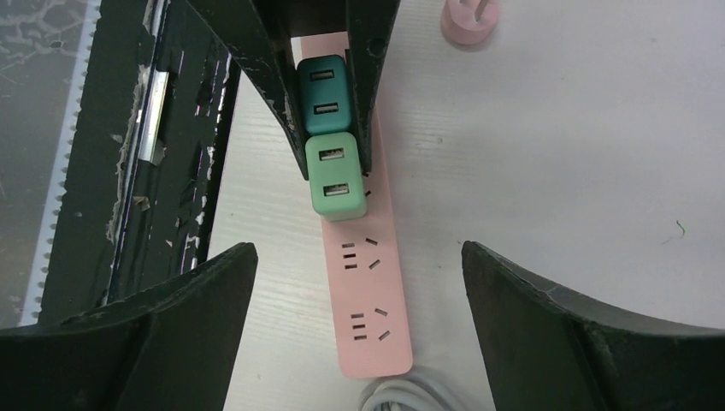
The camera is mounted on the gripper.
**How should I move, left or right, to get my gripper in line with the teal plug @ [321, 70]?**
left

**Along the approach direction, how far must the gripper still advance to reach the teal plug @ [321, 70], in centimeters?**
9.1

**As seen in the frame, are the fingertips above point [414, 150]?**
no

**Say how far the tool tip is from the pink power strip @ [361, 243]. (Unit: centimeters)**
7.1

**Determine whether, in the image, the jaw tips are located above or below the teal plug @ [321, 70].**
below

